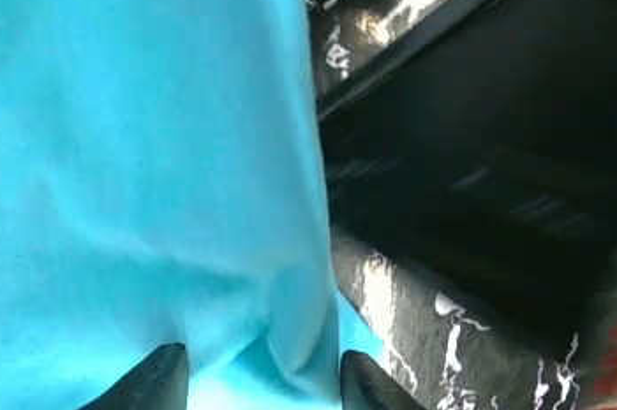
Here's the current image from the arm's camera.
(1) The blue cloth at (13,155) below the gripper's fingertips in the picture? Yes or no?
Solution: No.
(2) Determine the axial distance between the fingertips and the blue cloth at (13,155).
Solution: About 2.5 centimetres along the axis.
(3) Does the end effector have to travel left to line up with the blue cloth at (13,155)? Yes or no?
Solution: yes
